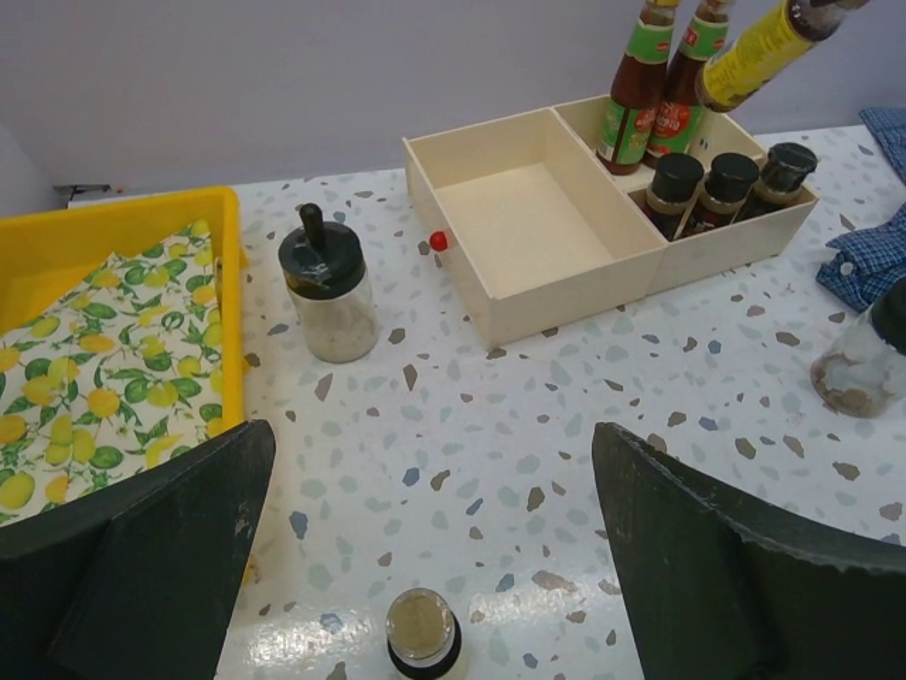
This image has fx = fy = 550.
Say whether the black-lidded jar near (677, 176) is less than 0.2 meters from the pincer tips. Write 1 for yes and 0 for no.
0
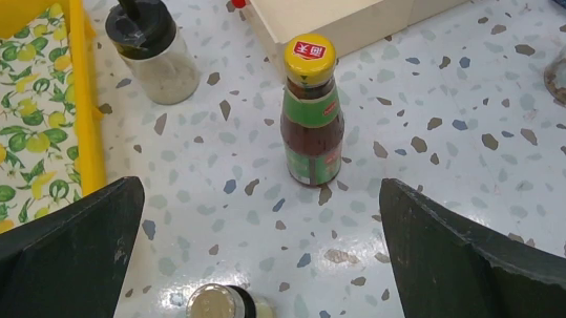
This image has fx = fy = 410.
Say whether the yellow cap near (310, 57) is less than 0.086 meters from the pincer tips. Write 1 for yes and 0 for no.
0
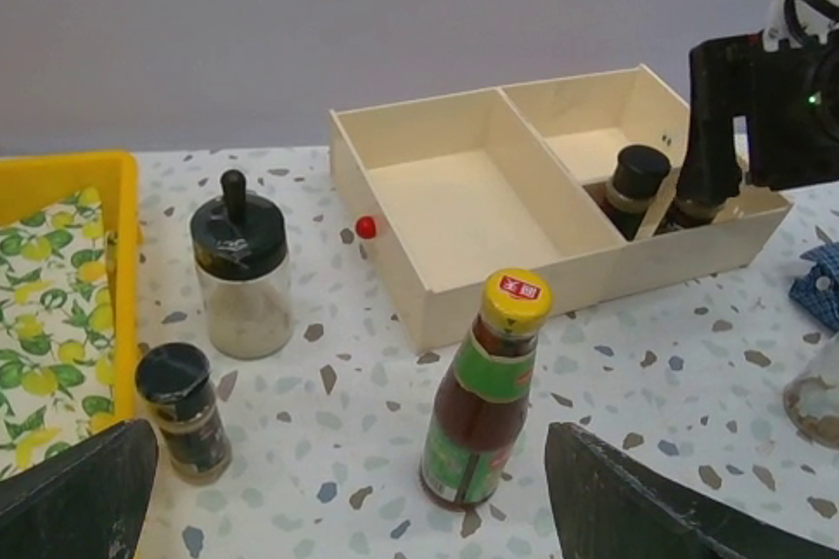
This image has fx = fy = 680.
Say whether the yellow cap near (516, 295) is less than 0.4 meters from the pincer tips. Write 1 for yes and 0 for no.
1
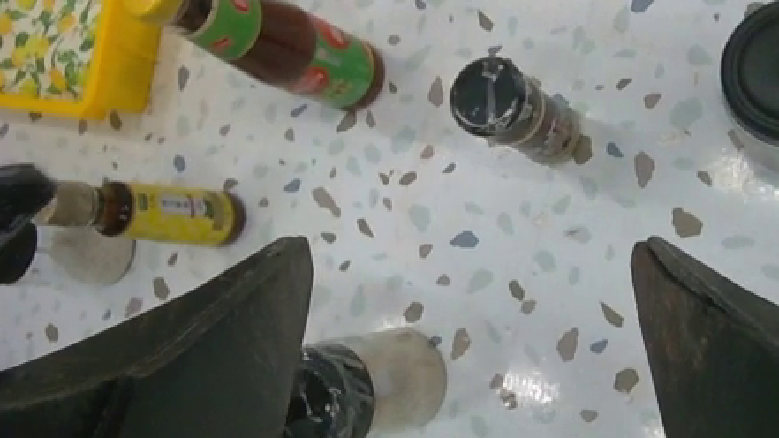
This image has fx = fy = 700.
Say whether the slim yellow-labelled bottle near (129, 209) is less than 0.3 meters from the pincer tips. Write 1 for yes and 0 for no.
0
